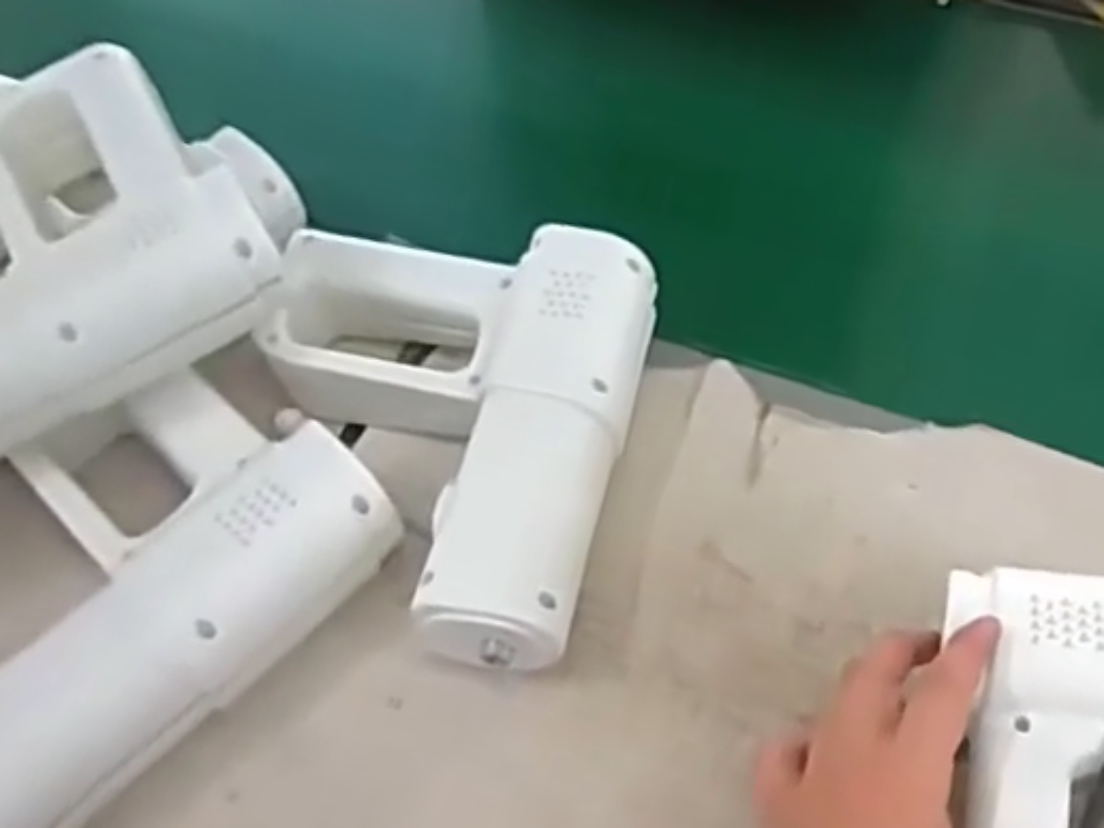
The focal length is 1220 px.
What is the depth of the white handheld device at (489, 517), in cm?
56.1
